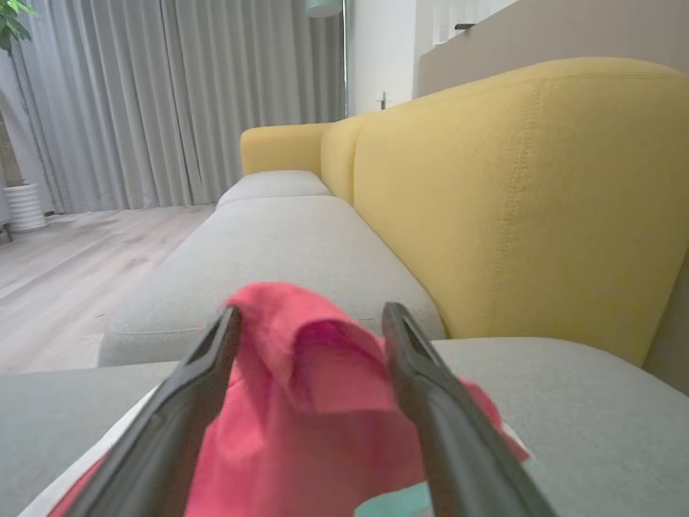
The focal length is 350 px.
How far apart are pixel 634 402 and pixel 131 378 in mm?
468

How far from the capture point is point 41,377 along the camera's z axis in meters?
0.33

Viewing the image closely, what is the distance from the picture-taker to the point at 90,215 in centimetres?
306.6

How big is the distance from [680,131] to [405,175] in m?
0.45

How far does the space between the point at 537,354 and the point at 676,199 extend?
11.88 inches

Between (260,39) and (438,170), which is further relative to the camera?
(260,39)

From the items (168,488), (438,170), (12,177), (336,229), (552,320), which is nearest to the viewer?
(168,488)

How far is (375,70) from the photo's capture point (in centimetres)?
226.5

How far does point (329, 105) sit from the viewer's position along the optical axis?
3.40m

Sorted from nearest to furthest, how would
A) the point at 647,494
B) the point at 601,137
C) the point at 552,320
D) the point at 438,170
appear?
1. the point at 647,494
2. the point at 601,137
3. the point at 552,320
4. the point at 438,170

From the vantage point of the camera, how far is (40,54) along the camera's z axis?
2.85 metres

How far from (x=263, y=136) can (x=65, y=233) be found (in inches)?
65.05

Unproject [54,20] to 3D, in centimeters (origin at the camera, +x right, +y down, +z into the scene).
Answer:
(-245.2, -203.7, 281.1)

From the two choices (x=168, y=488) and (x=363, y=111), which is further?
(x=363, y=111)

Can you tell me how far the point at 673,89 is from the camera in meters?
0.47

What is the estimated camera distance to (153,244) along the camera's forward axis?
2130 millimetres

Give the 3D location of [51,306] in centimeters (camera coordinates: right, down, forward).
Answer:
(-119.3, 19.2, 129.9)

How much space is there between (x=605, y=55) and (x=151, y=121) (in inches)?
135.83

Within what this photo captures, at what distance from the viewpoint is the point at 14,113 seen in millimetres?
2796

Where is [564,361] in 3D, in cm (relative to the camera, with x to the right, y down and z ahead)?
(22.8, 10.8, 38.2)

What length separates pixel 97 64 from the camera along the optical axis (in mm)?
2957

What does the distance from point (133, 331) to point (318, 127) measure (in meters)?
2.42

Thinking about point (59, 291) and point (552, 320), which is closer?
point (552, 320)
